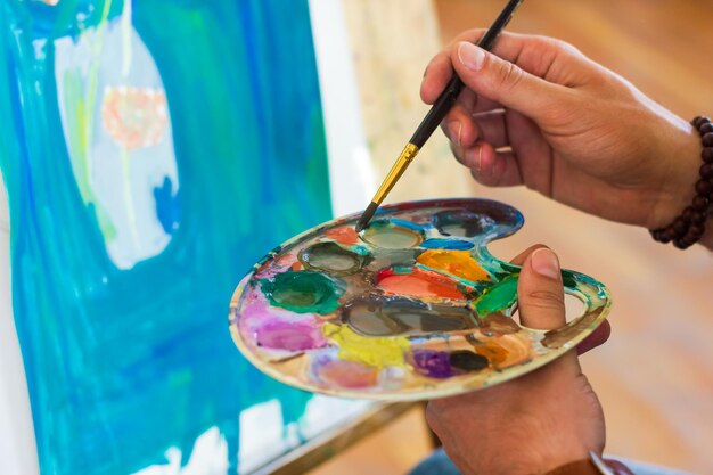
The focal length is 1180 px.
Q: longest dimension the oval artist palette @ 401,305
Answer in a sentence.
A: From one end to the other, the oval artist palette @ 401,305 is roughly 220 millimetres.
